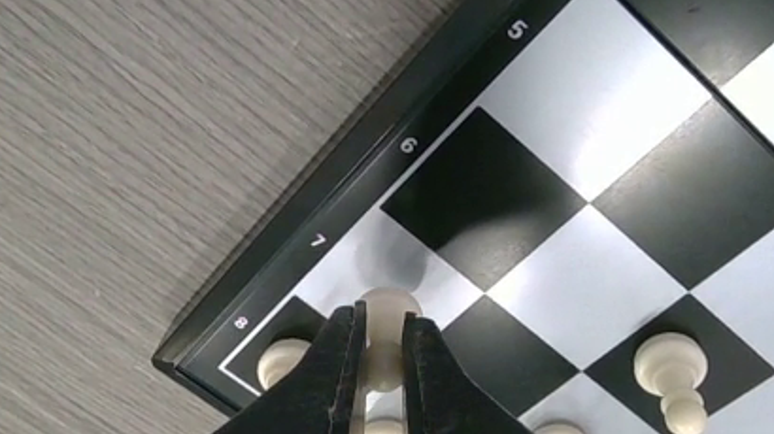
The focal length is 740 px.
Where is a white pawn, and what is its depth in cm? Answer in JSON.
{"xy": [669, 363], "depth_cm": 16.3}
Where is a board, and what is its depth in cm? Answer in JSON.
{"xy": [706, 114], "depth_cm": 14.1}
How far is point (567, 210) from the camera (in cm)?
15.5
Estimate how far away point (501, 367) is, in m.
0.178
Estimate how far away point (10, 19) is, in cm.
16.6
